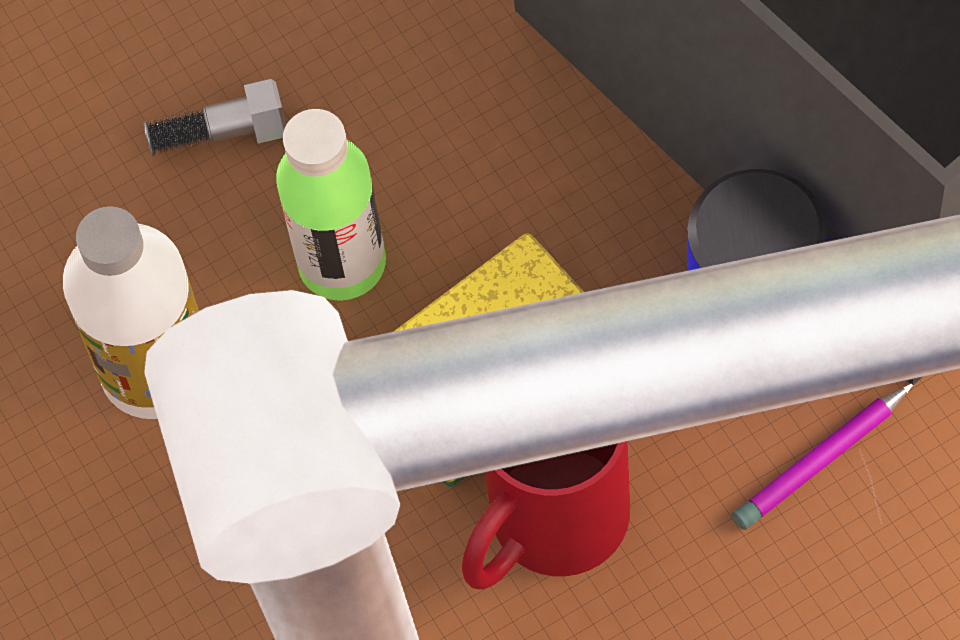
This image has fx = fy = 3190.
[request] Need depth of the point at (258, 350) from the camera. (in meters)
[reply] 0.89
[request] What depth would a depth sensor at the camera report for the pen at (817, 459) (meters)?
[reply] 1.58
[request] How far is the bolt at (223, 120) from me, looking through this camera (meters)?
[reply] 1.66
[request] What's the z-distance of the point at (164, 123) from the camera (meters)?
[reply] 1.67
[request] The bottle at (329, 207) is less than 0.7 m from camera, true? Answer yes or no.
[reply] No.
